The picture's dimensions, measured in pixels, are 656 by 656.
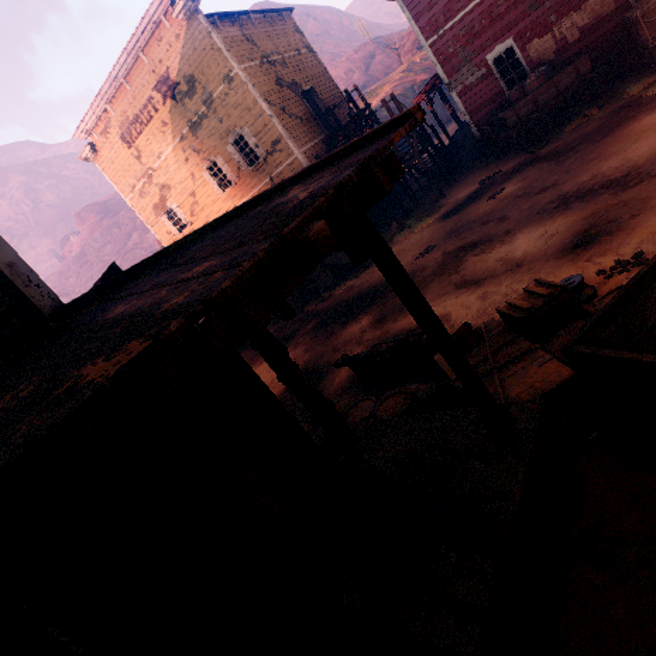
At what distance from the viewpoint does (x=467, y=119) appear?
59.8 ft

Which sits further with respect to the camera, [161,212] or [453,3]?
[161,212]

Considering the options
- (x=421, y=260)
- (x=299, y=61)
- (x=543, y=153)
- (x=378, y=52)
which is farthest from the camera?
(x=378, y=52)

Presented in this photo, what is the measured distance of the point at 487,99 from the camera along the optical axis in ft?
58.0

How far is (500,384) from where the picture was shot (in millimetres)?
5139

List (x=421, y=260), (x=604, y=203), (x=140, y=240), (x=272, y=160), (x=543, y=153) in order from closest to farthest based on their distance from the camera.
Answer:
(x=604, y=203)
(x=421, y=260)
(x=543, y=153)
(x=272, y=160)
(x=140, y=240)

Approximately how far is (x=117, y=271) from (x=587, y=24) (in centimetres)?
1731

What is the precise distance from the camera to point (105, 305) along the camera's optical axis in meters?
2.85

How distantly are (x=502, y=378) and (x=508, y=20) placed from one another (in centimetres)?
1620

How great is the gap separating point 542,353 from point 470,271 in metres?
5.85

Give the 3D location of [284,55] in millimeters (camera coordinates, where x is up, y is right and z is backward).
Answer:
(12907, -2173, -21401)

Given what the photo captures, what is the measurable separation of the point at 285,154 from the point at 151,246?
63.3m

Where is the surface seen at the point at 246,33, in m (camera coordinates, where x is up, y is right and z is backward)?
(12.81, -3.64, -19.50)

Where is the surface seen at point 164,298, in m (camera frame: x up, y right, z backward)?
(0.16, -0.83, -2.22)

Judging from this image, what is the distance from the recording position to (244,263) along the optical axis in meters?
2.06

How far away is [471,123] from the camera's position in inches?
719

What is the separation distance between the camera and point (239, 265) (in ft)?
6.79

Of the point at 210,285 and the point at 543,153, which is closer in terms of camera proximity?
the point at 210,285

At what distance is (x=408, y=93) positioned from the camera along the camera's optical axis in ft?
142

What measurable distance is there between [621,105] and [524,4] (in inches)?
204

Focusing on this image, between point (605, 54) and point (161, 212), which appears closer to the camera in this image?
point (605, 54)

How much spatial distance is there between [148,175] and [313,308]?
12169mm

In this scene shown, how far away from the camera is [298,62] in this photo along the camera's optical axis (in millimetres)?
22280
